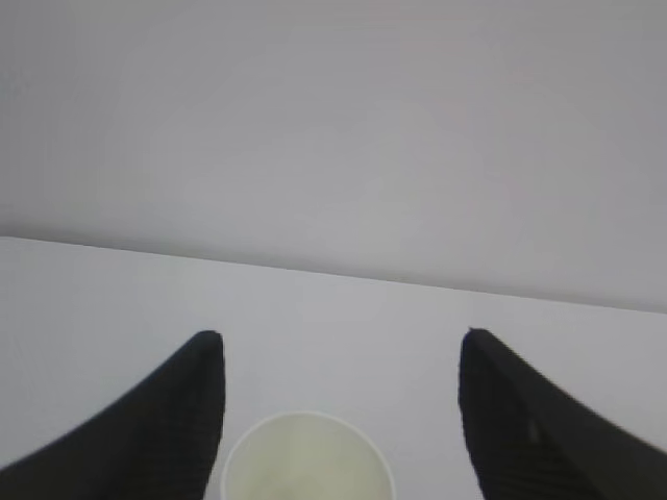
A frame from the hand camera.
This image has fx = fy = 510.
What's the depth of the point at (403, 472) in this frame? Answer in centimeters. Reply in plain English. Measured from the camera, the point at (403, 472) is 41.3 centimeters away.
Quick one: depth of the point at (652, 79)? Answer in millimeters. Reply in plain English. Seen from the camera, the point at (652, 79) lies at a depth of 525 millimeters.
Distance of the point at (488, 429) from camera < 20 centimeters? yes
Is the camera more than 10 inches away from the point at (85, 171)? yes
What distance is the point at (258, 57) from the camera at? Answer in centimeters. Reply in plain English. From where the picture was taken, the point at (258, 57) is about 51.1 centimeters away.
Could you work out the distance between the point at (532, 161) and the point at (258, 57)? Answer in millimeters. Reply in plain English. The direct distance between the point at (532, 161) and the point at (258, 57) works out to 316 millimeters.
